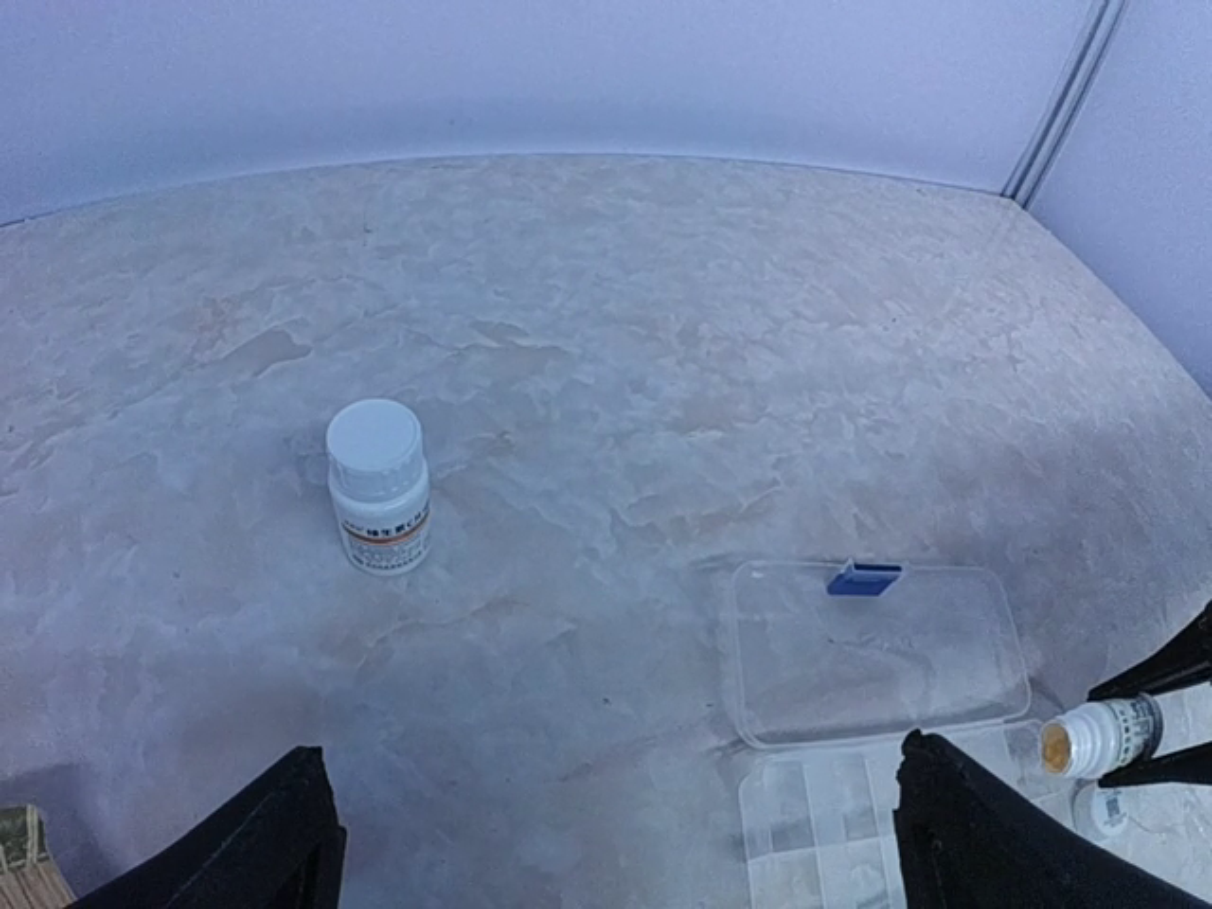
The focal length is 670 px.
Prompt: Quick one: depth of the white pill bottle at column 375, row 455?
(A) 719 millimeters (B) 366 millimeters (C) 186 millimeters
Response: (C)

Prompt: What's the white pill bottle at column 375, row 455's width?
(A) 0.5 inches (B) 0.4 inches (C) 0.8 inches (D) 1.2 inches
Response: (D)

